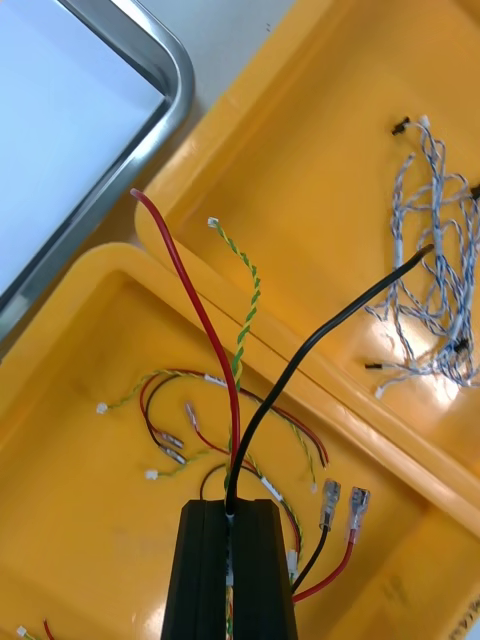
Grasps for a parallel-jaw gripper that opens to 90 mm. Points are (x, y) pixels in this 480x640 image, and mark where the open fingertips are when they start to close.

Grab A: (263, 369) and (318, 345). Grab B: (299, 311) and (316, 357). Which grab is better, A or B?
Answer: B

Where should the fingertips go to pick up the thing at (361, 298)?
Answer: [[303, 302], [324, 358]]

